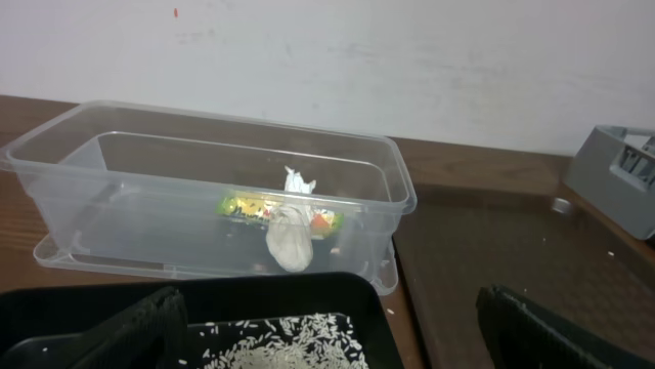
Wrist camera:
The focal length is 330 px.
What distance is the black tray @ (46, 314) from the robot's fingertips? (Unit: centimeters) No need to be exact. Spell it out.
Twenty-four centimetres.
